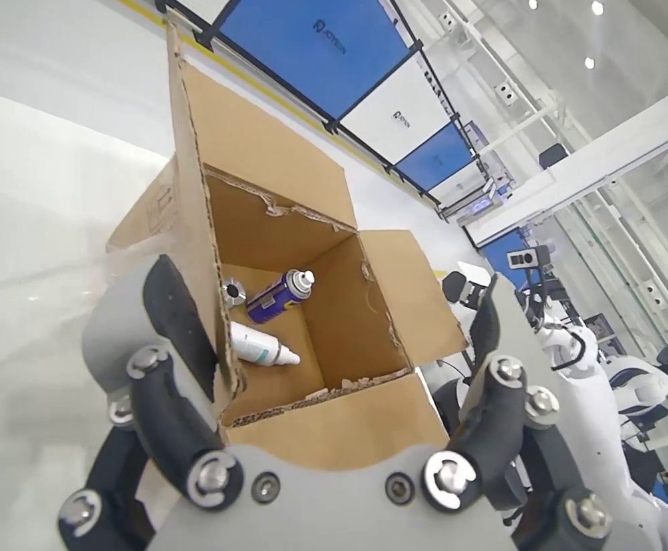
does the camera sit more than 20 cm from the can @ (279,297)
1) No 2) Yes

2

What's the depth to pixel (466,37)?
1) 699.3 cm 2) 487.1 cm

1

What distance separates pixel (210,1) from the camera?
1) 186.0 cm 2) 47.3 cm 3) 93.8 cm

1

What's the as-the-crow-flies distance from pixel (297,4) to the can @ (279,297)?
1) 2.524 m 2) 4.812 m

1

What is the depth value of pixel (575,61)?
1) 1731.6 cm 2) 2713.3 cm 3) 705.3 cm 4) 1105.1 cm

3

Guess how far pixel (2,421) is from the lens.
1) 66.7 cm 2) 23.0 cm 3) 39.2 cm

2

